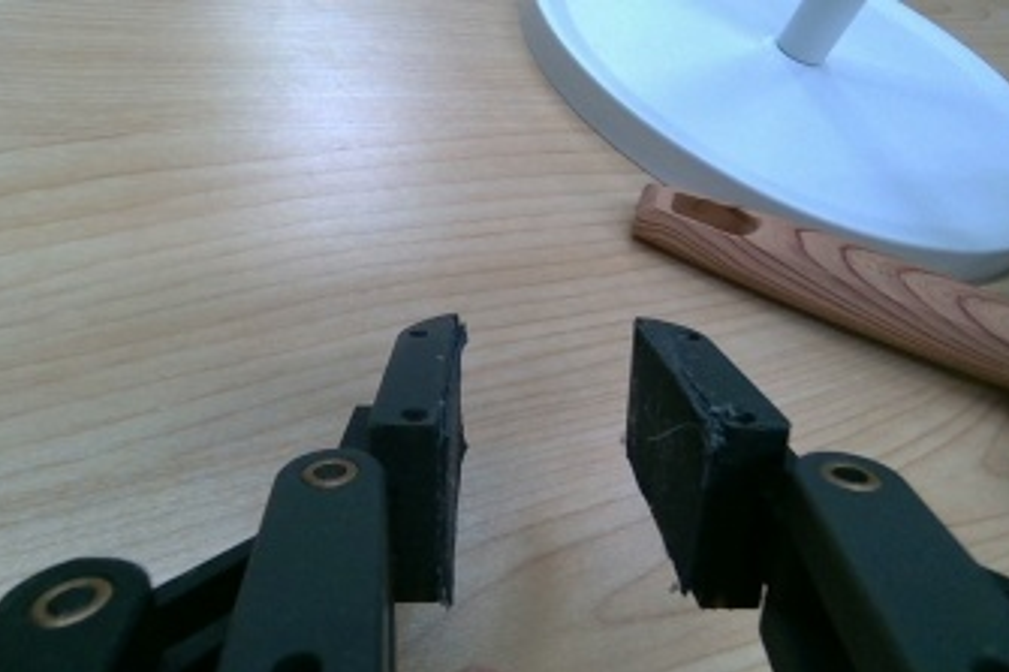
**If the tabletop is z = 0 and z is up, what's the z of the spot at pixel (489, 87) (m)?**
Around 0.000 meters.

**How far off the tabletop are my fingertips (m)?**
Around 0.016 meters.

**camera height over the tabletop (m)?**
Around 0.108 meters.

